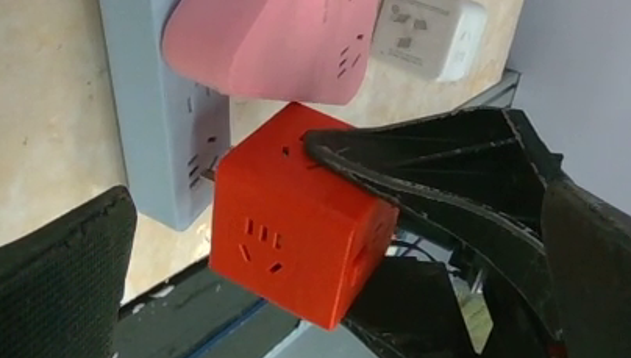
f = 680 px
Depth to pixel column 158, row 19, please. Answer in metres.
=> roughly 0.230 m
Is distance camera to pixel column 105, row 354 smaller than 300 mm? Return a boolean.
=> true
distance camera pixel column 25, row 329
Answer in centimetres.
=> roughly 9.6 cm
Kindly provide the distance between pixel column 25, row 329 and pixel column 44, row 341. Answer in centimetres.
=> roughly 0.7 cm
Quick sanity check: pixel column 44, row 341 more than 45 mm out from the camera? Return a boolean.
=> true
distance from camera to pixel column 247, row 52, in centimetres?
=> roughly 23.1 cm
